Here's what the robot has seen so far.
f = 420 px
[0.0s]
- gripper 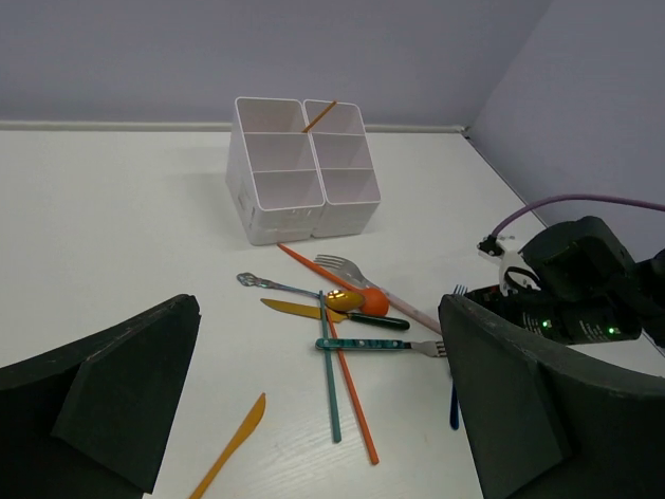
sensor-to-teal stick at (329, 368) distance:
46.7 cm.
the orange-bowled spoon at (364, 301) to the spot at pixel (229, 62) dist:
42.9 cm.
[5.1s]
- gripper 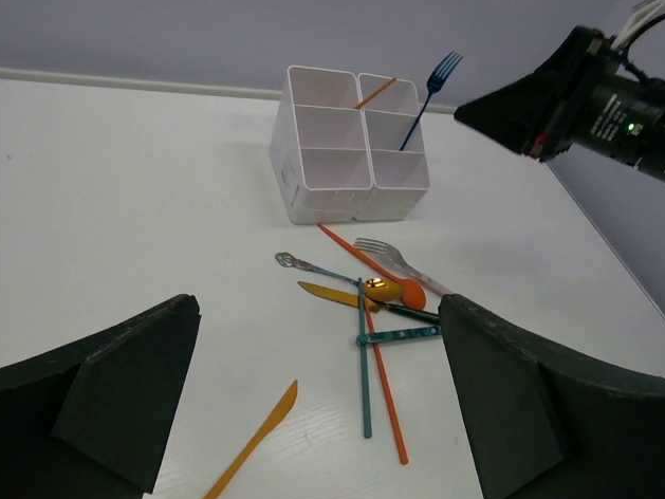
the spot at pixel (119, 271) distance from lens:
42.1 cm.
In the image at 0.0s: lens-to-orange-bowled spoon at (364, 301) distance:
53.2 cm.
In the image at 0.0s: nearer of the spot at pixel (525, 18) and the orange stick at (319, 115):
The orange stick at (319, 115).
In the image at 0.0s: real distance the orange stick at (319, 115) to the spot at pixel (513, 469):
52.9 cm.
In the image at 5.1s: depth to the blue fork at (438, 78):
55.0 cm.
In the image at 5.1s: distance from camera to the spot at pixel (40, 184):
44.6 cm.
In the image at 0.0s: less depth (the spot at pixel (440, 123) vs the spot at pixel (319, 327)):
The spot at pixel (319, 327).
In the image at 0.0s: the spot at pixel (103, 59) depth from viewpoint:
57.1 cm.
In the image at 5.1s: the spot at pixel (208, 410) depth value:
37.4 cm.
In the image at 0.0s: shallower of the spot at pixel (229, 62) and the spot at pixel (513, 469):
The spot at pixel (513, 469).
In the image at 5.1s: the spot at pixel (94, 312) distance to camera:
38.9 cm.
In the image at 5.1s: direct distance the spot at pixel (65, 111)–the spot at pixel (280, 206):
29.2 cm.
